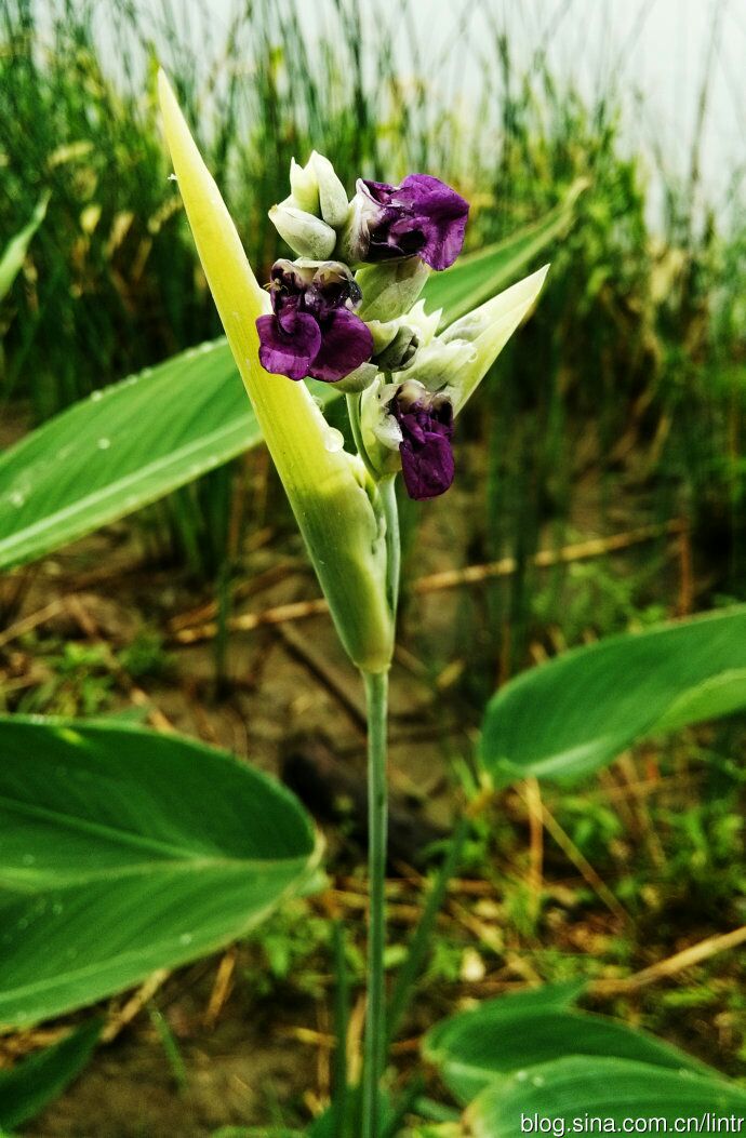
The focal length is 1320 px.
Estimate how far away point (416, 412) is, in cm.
21.6
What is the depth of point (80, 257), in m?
0.516
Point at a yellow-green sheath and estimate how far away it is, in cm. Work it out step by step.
Location: (292, 425)
Edges: (160, 79), (387, 666)
Size in the image = sqrt((387 - 160)**2 + (666 - 79)**2) = 629 px
Real size ~ 10.9 cm
Distance = focal length * real size / size in the image = 1320 * 10.9 / 629 = 22.9 cm
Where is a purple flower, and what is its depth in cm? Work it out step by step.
Location: (314, 322)
Edges: (306, 263), (319, 378)
Size in the image = sqrt((319 - 306)**2 + (378 - 263)**2) = 116 px
Real size ~ 1.8 cm
Distance = focal length * real size / size in the image = 1320 * 1.8 / 116 = 20.5 cm
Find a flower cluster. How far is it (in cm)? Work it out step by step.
Location: (376, 312)
Edges: (315, 151), (430, 496)
Size in the image = sqrt((430 - 315)**2 + (496 - 151)**2) = 364 px
Real size ~ 5.8 cm
Distance = focal length * real size / size in the image = 1320 * 5.8 / 364 = 21.0 cm
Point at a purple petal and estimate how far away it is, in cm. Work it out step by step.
Location: (414, 219)
Edges: (364, 212), (464, 230)
Size in the image = sqrt((464 - 364)**2 + (230 - 212)**2) = 102 px
Real size ~ 1.6 cm
Distance = focal length * real size / size in the image = 1320 * 1.6 / 102 = 20.7 cm
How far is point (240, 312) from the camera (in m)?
0.218
